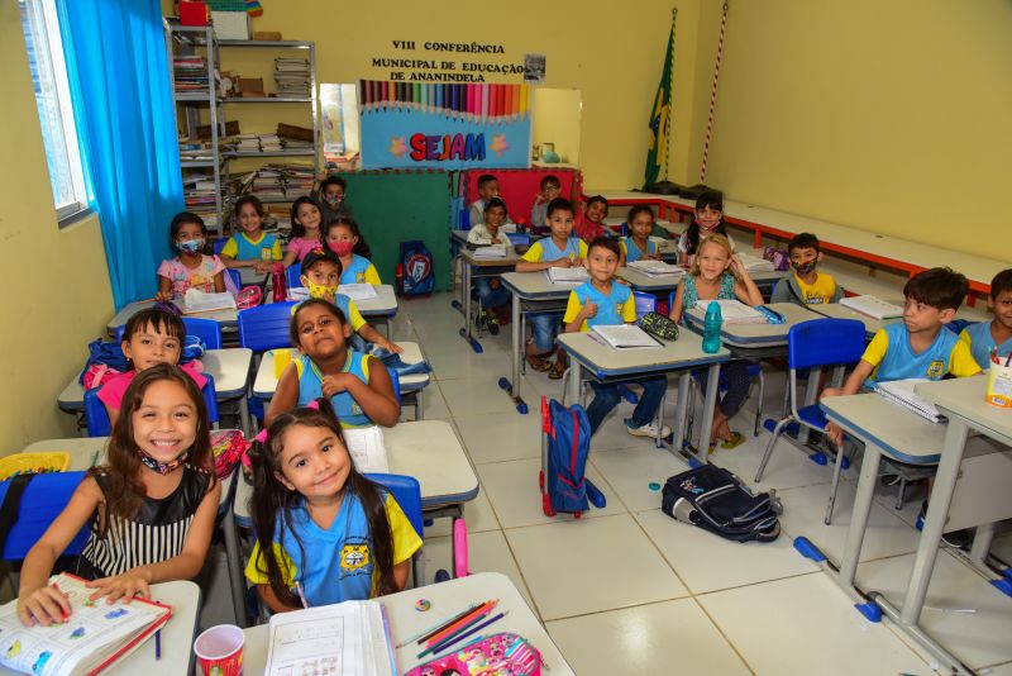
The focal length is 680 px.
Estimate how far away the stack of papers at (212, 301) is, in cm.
353.1
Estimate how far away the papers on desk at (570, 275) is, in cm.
413.7
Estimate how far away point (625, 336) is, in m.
3.109
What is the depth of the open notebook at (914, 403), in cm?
247.9
